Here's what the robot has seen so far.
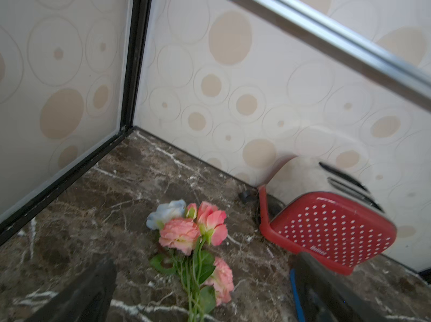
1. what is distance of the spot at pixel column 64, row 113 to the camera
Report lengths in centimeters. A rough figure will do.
35
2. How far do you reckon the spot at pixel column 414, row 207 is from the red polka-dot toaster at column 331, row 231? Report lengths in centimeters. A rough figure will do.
40
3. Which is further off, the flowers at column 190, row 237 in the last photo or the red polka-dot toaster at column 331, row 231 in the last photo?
red polka-dot toaster
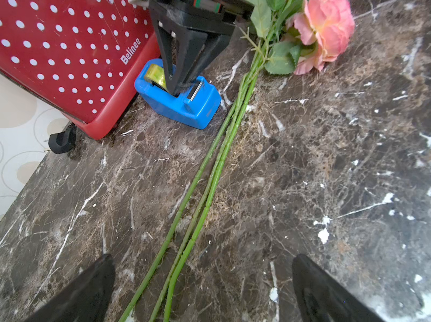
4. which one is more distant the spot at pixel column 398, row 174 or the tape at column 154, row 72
tape at column 154, row 72
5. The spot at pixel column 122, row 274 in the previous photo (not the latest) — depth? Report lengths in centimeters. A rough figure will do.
30
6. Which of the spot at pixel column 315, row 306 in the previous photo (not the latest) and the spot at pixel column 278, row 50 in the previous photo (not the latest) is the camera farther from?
spot at pixel column 278, row 50 in the previous photo (not the latest)
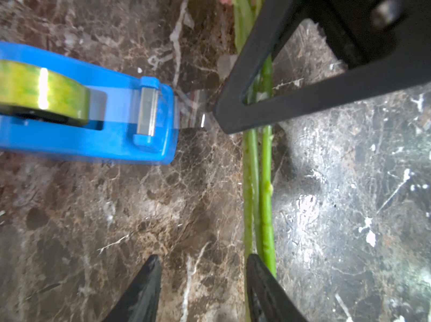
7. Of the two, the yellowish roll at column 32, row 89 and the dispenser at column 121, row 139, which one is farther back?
dispenser
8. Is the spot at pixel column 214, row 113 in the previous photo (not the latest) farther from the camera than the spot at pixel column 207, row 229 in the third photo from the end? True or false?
false
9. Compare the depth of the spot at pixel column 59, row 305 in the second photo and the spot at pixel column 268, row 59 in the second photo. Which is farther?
spot at pixel column 268, row 59 in the second photo
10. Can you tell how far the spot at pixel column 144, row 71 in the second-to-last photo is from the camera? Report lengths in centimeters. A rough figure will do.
25
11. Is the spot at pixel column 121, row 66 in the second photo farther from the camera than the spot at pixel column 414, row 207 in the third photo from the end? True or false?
false
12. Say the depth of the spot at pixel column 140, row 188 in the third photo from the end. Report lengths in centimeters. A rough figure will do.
42
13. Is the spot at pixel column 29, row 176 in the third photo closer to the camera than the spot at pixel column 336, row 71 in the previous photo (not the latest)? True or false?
true
